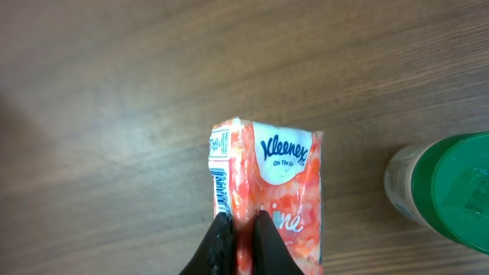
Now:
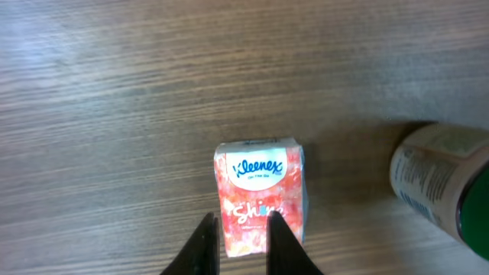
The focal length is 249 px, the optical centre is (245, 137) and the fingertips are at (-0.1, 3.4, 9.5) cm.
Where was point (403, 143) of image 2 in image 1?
[389, 163]
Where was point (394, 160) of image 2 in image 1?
[384, 177]
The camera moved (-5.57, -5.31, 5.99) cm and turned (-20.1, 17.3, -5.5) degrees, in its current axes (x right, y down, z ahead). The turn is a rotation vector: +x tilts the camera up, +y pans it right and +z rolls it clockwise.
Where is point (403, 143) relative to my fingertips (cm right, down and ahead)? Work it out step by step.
Same point in image 1: (389, 163)
Lens distortion: small
Corrected for the turn = (389, 163) rotated by (20.1, -17.3, 5.5) degrees = (304, 85)
Parallax in x = 304 − 403 = -99 px
Pixels from centre = 304 − 245 = 59 px
Depth = (focal length × move right − pixels from centre × move ahead) ÷ parallax = (249 × (-5.57) − 59 × 5.99) ÷ (-99) = (-1386.93 − 353.41) ÷ (-99) = -1740.34 ÷ (-99) = 17.6 cm
Right of the camera = (x − centre x) × depth ÷ focal length = (403 − 245) × 17.6 ÷ 249 = 11.2 cm
Down from the camera = (y − centre y) × depth ÷ focal length = (143 − 137) × 17.6 ÷ 249 = 0.4 cm
Offset = (right, down, depth) − fingertips = (11.2, 0.4, 17.6) − (-0.1, 3.4, 9.5) = (11.3, -3.0, 8.1) cm
If I closed now, would that point be between the fingertips? no
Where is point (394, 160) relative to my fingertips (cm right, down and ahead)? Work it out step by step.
Same point in image 1: (384, 177)
Lens distortion: small
Corrected for the turn = (384, 177) rotated by (20.1, -17.3, 5.5) degrees = (297, 97)
Parallax in x = 297 − 394 = -97 px
Pixels from centre = 297 − 245 = 52 px
Depth = (focal length × move right − pixels from centre × move ahead) ÷ parallax = (249 × (-5.57) − 52 × 5.99) ÷ (-97) = (-1386.93 − 311.48) ÷ (-97) = -1698.41 ÷ (-97) = 17.5 cm
Right of the camera = (x − centre x) × depth ÷ focal length = (394 − 245) × 17.5 ÷ 249 = 10.5 cm
Down from the camera = (y − centre y) × depth ÷ focal length = (160 − 137) × 17.5 ÷ 249 = 1.6 cm
Offset = (right, down, depth) − fingertips = (10.5, 1.6, 17.5) − (-0.1, 3.4, 9.5) = (10.6, -1.8, 8.0) cm
If I closed now, would that point be between the fingertips? no
